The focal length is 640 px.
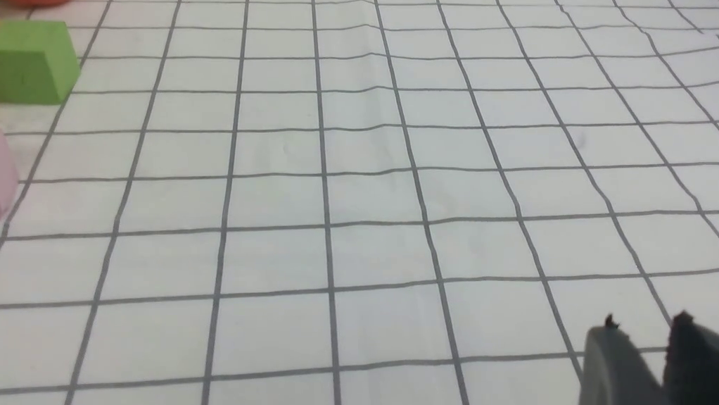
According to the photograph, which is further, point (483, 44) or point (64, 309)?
point (483, 44)

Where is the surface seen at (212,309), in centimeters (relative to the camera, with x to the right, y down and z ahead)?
(-6.1, 4.4, 26.8)

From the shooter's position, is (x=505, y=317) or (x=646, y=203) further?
(x=646, y=203)

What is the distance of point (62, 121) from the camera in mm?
363

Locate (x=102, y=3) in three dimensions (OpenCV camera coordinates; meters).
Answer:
(-0.183, -0.142, 0.472)

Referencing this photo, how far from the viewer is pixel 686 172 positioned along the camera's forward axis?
344 mm

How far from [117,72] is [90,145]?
0.074 meters

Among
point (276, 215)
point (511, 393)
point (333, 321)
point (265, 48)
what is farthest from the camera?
point (265, 48)

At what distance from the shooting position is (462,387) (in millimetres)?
241

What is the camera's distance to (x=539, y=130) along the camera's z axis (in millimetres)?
369

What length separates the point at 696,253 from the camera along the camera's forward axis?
298 millimetres

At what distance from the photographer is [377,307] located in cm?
26.9

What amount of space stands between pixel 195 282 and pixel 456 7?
1.028ft

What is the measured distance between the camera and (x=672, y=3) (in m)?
0.502

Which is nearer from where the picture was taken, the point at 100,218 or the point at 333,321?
the point at 333,321

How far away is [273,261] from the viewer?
0.945 ft

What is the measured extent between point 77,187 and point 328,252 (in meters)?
0.131

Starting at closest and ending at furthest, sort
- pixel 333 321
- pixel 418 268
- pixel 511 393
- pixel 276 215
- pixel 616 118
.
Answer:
pixel 511 393 < pixel 333 321 < pixel 418 268 < pixel 276 215 < pixel 616 118

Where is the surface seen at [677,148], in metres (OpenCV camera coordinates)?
(0.183, -0.031, 0.360)

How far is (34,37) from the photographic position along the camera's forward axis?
1.189 feet

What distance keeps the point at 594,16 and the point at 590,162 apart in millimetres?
186

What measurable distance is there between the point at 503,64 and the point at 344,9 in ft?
0.422

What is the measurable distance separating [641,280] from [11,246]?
0.926 ft
